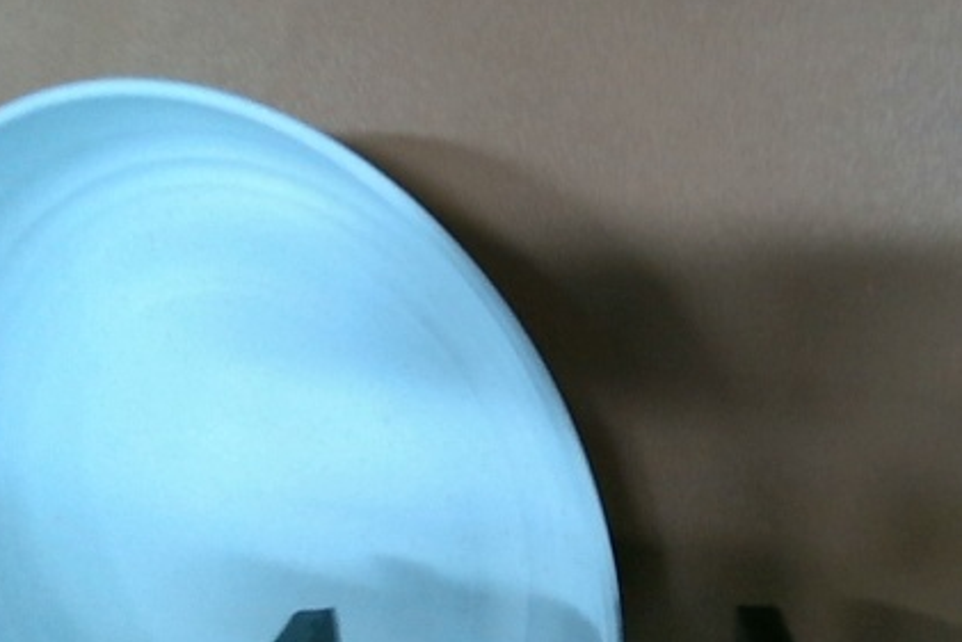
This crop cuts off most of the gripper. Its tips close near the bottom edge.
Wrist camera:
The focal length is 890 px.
**Question:** How far forward is the plate at (190, 394), measured from the fingertips along where the gripper points? No need to be exact. Say it as you would aloud.
**Answer:** Four centimetres.

**Question:** Shift needed to aim at the plate at (190, 394), excluding any forward motion? No need to be exact. Say it as you would aloud.
**Answer:** Left by eight centimetres; up by four centimetres.

